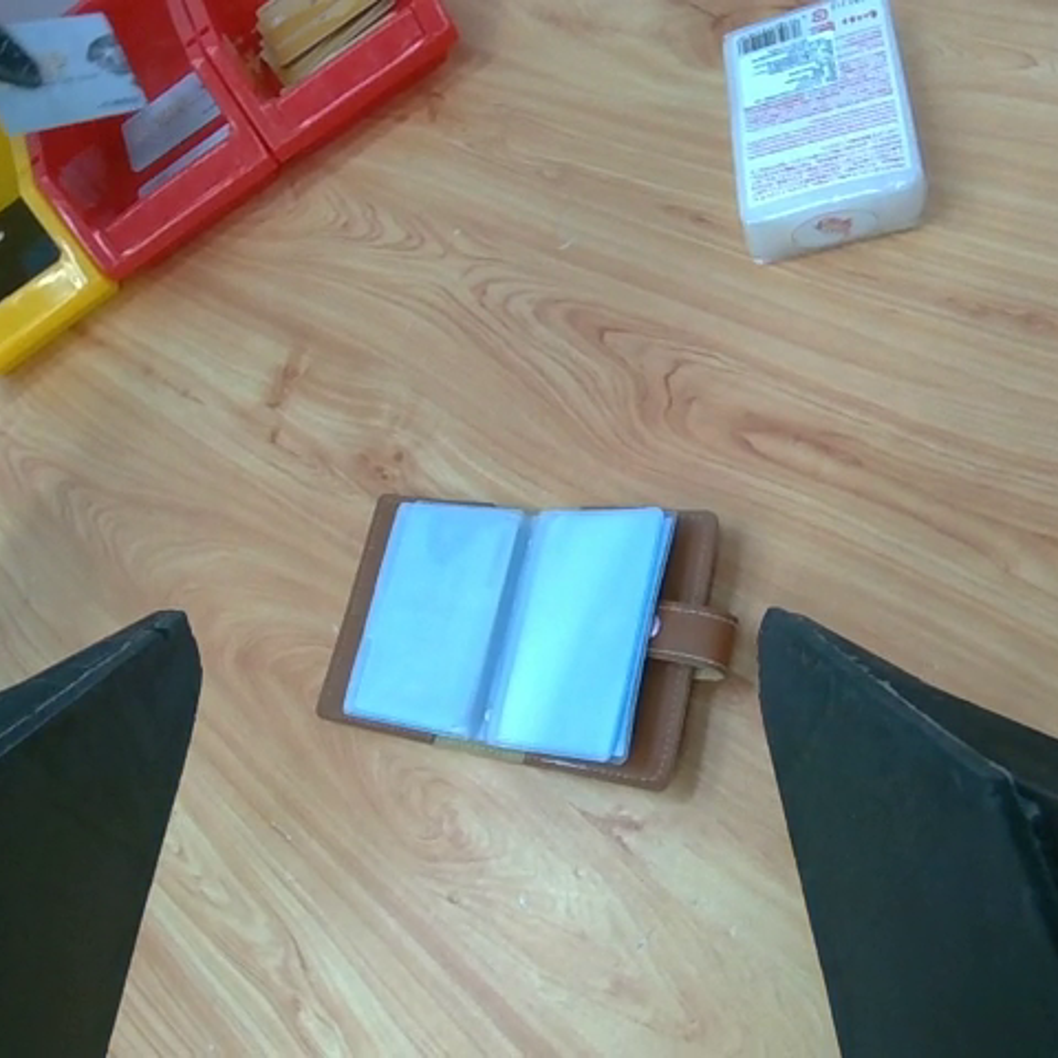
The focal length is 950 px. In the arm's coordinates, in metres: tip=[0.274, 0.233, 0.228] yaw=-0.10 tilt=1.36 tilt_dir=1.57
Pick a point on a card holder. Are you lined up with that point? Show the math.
Card holder: at (695, 629)
Going straight down, the gripper lands at: (709, 832)
Error right in the picture ≈ 0.008 m
Error up in the picture ≈ 0.064 m
Picture right, in the arm's axes = (cos(yaw), sin(yaw)) = (cos(-0.10), sin(-0.10)) = (0.995, -0.100)
Picture up, in the arm's axes = (-sin(yaw), cos(yaw)) = (0.100, 0.995)
Move = error right * picture right + error up * picture up = 0.008 * (0.995, -0.100) + 0.064 * (0.100, 0.995) = (0.014, 0.063) m
New position = tip + move = (0.274, 0.233) + (0.014, 0.063) = (0.288, 0.296) m
Distance to move = sqrt(0.014^2 + 0.063^2) = 0.065 m
Lined up (within 0.02 m)? 0.065 >= 0.02, so no
